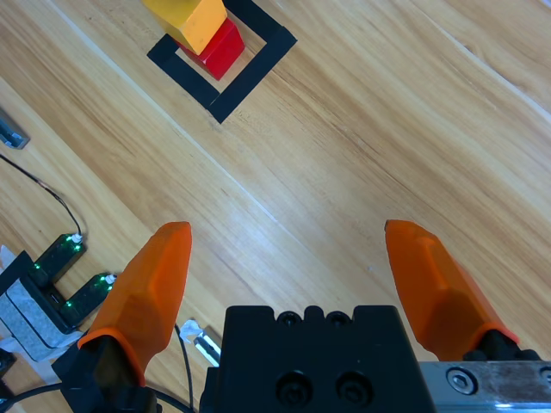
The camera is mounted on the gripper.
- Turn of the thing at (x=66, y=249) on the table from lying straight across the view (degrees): 43
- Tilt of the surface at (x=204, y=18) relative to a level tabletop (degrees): 89
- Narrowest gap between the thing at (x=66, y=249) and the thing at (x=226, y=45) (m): 0.19
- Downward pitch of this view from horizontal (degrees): 82
